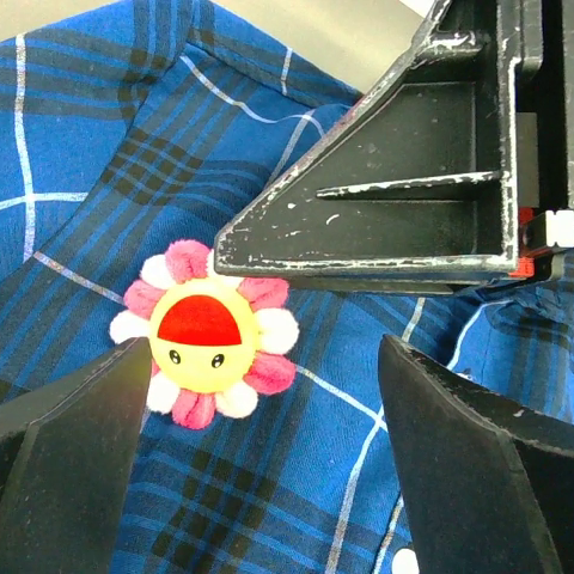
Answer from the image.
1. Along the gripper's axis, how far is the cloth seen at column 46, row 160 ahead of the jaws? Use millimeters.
70
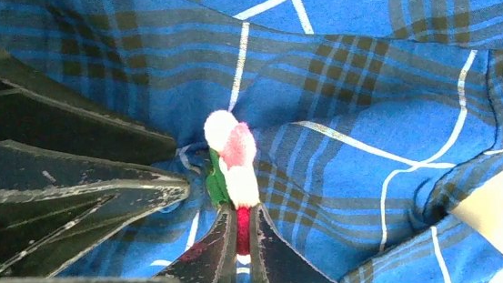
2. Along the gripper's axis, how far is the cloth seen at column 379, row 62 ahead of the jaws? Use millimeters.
77
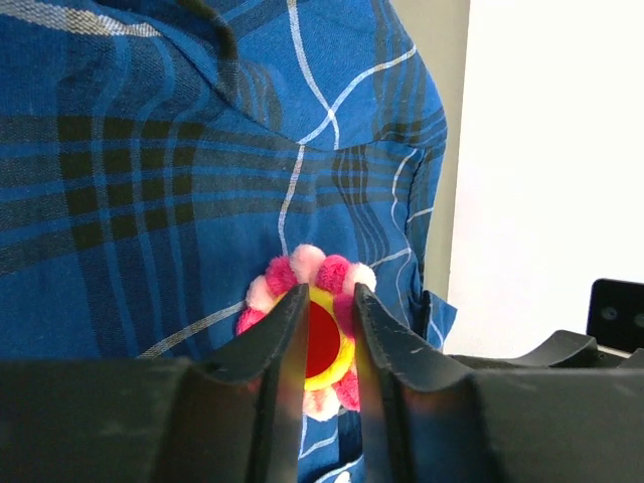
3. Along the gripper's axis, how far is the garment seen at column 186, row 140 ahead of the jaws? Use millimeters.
16
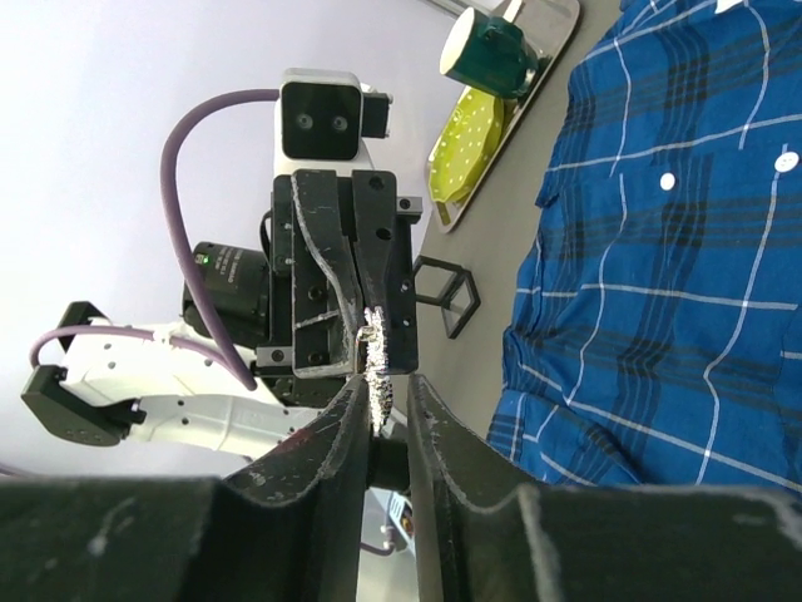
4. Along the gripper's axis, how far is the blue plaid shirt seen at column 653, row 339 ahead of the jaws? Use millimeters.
129
